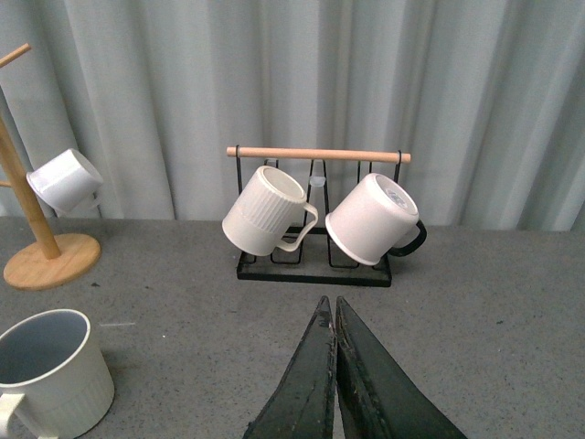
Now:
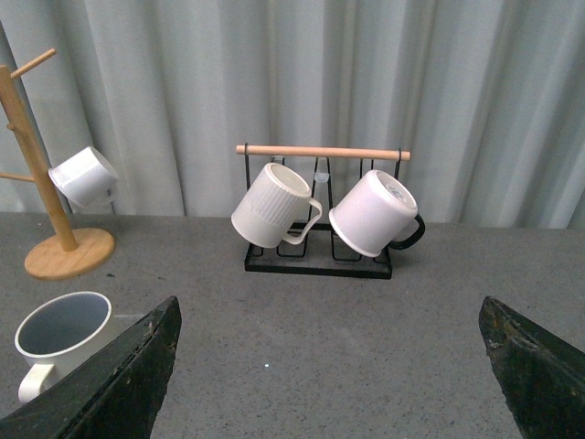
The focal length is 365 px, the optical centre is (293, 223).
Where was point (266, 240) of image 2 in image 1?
[259, 247]
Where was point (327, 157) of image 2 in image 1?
[323, 159]
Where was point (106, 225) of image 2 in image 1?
[92, 230]
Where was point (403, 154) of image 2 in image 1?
[403, 156]
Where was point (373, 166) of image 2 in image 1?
[371, 168]
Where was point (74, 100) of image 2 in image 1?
[55, 99]
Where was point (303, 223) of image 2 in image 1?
[299, 227]
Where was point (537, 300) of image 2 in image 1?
[543, 309]
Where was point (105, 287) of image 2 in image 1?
[89, 298]
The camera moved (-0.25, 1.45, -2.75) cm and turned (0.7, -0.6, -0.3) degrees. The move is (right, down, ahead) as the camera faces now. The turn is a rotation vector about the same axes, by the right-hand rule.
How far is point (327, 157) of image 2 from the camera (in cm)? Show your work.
Same point in image 1: (323, 159)
Lens distortion: small
Without the rotation = (323, 159) rotated by (-0.7, 0.6, 0.3) degrees = (327, 164)
Disparity in y = 164 - 157 = 7 px, too small to triangulate
Estimated depth ≈ 54.3 cm
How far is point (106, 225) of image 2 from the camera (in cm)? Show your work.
Same point in image 1: (92, 230)
Lens distortion: small
Without the rotation = (92, 230) rotated by (-0.7, 0.6, 0.3) degrees = (97, 233)
Disparity in x = 97 - 106 = -9 px, too small to triangulate
Estimated depth ≈ 68.2 cm
